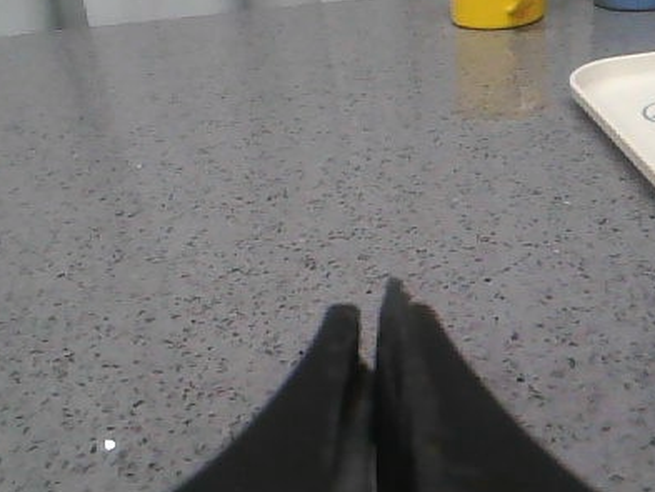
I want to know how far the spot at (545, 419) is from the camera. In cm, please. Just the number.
21.9

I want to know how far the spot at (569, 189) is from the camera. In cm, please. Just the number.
33.1

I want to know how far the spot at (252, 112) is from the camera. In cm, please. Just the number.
46.0

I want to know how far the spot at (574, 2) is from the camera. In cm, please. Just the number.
59.6

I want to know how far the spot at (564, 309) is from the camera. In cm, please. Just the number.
25.9

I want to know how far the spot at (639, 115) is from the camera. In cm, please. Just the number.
38.3

